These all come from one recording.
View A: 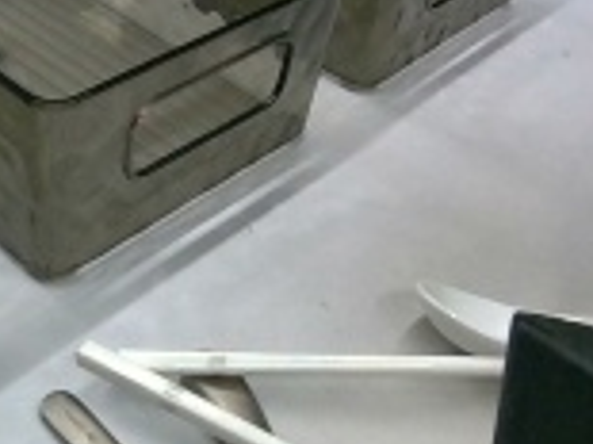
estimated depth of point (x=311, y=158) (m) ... 0.368
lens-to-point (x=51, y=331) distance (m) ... 0.269
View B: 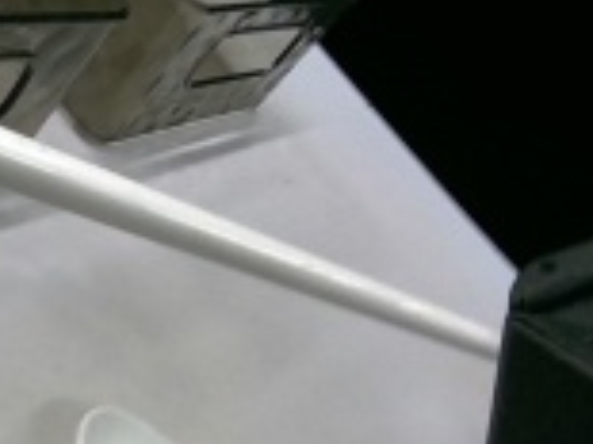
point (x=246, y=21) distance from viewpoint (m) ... 0.348
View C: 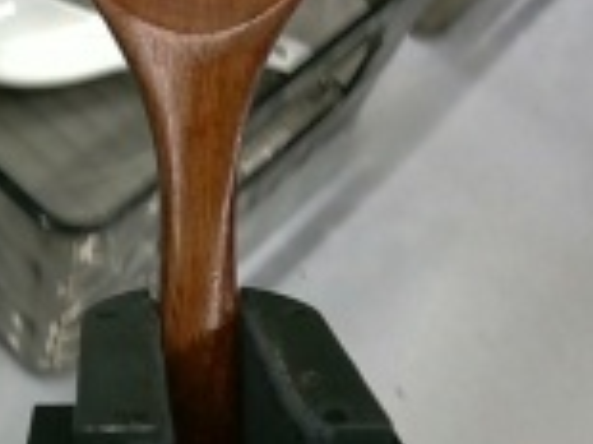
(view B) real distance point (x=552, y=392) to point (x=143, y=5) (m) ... 0.259
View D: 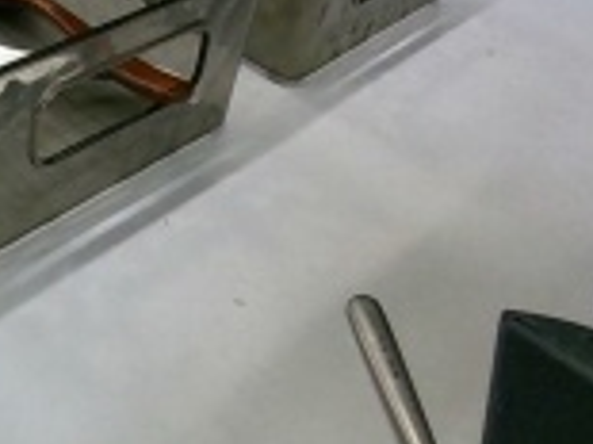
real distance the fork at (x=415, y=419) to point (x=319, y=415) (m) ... 0.032
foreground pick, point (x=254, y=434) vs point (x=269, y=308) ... point (x=254, y=434)
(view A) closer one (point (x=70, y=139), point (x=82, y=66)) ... point (x=70, y=139)
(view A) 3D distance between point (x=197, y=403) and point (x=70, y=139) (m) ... 0.089
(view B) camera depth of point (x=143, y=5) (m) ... 0.315
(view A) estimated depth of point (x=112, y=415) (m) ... 0.250
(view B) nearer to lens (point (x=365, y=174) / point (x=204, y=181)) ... point (x=204, y=181)
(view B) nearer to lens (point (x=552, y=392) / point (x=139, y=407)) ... point (x=552, y=392)
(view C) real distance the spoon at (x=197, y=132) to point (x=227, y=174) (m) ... 0.006
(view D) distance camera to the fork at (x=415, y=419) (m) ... 0.278
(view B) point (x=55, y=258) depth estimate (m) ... 0.286
